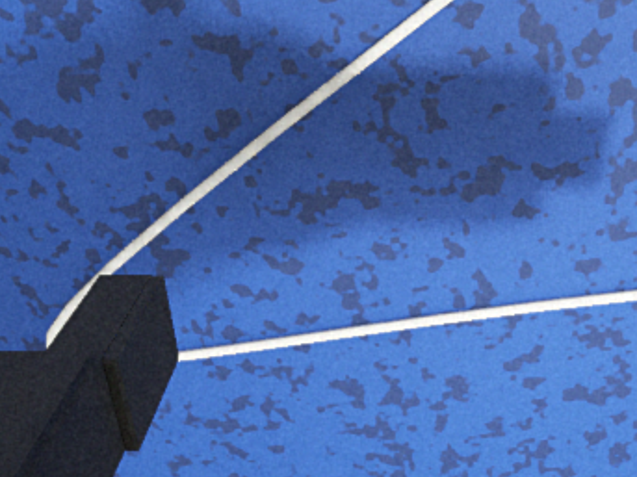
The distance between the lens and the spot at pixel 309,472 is 0.29 m.
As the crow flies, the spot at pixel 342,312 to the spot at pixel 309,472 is 0.09 m.
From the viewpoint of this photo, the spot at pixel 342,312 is 0.24 m away.
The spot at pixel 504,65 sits 0.19 m from the camera.
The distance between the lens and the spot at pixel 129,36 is 0.20 m.
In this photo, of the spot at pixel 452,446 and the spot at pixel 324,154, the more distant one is the spot at pixel 452,446.
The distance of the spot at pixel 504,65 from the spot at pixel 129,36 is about 0.11 m.
